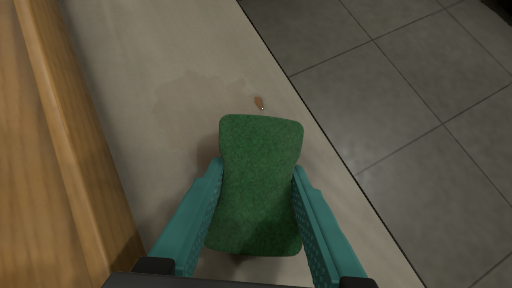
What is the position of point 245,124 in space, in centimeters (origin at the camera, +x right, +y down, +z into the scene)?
(-0.8, -1.5, 15.3)

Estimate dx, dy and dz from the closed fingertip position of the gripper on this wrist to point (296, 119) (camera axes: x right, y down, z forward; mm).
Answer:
(37, -44, 25)

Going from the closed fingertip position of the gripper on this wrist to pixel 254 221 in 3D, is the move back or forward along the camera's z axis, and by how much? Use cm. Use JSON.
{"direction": "back", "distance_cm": 3.4}

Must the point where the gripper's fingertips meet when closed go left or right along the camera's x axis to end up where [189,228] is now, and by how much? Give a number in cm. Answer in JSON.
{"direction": "left", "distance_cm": 2.8}

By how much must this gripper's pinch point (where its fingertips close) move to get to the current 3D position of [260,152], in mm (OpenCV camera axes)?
(2, -15, -20)

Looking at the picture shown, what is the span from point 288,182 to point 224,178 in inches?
1.76

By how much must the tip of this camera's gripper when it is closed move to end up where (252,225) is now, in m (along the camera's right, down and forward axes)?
(-0.003, 0.031, -0.034)

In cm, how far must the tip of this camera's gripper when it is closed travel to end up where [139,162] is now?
9.9

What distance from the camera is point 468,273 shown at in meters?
0.860

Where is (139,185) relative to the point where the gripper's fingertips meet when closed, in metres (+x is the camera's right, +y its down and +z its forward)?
(-0.096, 0.012, 0.000)

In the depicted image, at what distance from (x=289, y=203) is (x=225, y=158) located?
0.054 m

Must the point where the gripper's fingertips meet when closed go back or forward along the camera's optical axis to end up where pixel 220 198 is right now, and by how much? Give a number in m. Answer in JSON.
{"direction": "back", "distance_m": 0.029}

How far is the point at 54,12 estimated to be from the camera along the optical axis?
0.646ft

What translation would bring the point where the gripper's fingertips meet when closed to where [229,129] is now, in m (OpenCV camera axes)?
(-0.020, -0.032, -0.015)

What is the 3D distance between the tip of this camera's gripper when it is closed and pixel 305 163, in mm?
45

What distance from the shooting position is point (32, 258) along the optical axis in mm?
140

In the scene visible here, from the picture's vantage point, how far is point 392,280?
0.512 ft

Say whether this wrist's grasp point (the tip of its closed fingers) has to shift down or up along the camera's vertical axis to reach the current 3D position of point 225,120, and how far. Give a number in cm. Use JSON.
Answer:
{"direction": "up", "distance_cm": 3.9}

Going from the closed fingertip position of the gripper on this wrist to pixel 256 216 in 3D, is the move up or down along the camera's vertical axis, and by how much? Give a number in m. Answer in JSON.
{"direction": "down", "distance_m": 0.026}

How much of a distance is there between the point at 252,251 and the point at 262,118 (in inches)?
3.58
